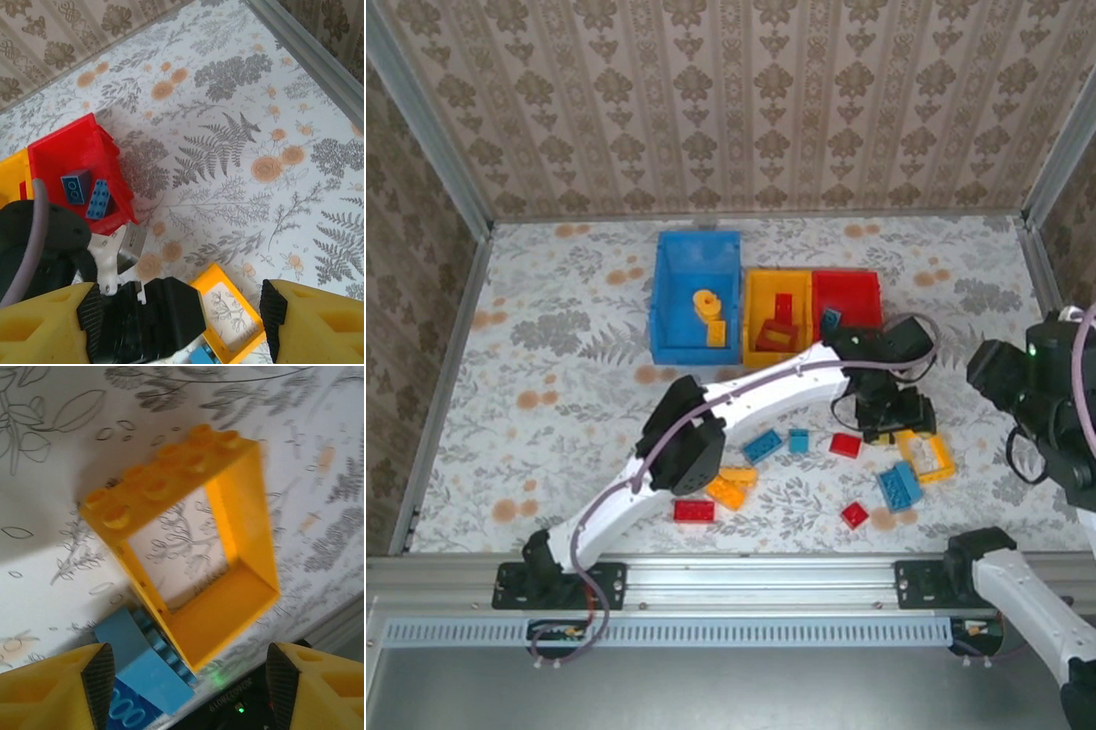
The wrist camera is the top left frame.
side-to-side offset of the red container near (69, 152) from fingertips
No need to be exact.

Best guess: 18 cm to the left.

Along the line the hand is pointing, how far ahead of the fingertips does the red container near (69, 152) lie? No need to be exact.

I'd say 40 cm.

